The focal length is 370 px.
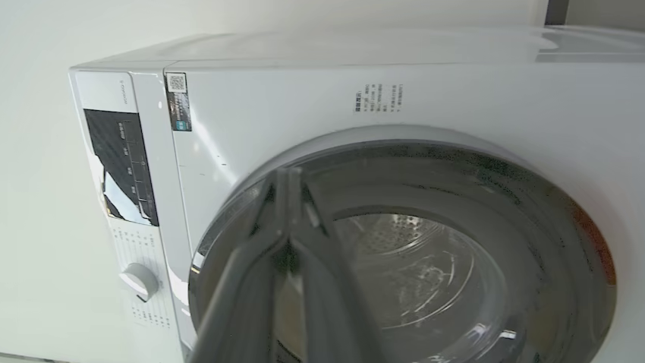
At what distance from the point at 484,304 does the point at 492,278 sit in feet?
0.167

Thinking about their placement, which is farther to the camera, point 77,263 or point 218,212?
point 77,263

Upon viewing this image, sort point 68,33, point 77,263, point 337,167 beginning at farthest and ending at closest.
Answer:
point 77,263 > point 68,33 > point 337,167

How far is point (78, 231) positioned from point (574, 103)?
137.0 centimetres

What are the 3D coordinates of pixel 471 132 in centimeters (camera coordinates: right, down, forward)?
(15.4, -5.2, 40.7)

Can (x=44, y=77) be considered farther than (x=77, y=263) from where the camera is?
No

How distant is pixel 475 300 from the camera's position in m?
0.547

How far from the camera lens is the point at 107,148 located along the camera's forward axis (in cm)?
43.3

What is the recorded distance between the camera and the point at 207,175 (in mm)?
436

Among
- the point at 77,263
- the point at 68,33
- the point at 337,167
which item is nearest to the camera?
the point at 337,167

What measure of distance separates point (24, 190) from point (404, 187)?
1308mm

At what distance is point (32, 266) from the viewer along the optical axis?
1.272 metres

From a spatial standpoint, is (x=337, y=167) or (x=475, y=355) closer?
(x=337, y=167)

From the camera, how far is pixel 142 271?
1.664 ft

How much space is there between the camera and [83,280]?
1293 mm

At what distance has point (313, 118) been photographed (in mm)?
401

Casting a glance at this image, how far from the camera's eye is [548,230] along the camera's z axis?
0.402 m

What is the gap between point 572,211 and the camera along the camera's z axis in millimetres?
389

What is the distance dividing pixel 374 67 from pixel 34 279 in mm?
1536

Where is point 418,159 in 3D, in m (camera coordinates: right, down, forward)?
(0.087, -0.020, 0.359)

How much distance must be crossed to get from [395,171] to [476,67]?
0.130 meters

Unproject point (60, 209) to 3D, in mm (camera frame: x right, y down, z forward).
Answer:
(-874, 95, 1164)

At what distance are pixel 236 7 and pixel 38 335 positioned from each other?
1508 mm
